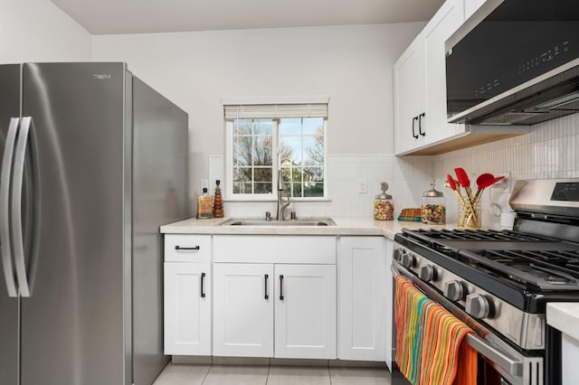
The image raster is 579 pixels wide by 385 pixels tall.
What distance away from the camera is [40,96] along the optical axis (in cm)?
155

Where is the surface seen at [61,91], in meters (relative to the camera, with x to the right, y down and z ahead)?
(-1.17, -0.52, 1.55)

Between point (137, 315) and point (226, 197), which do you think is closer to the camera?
point (137, 315)

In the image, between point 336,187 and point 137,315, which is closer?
point 137,315

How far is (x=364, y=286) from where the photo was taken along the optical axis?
6.15ft

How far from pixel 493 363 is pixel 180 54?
114 inches

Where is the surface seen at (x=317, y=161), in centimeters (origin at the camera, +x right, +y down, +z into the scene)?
(25, -28, 268)

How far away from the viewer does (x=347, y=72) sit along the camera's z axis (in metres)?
2.57

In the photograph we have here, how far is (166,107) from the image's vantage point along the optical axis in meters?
2.04

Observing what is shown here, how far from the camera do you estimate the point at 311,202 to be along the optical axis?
8.59ft

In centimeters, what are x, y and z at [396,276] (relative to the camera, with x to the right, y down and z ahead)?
(53, 42, 151)

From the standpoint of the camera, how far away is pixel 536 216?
1383 millimetres

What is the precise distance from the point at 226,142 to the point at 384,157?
1.37 m

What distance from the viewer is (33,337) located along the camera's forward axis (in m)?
1.57

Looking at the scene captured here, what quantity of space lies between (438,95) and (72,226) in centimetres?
210

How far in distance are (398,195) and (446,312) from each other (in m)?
1.68

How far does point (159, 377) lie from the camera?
6.27ft

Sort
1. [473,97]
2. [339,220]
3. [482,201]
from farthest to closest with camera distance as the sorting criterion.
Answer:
[339,220] → [482,201] → [473,97]

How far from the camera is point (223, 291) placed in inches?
75.5

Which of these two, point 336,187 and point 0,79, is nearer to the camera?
point 0,79

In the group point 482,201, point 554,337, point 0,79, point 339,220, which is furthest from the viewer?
point 339,220

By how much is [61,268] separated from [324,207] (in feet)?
6.01

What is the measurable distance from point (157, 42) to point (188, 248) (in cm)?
190
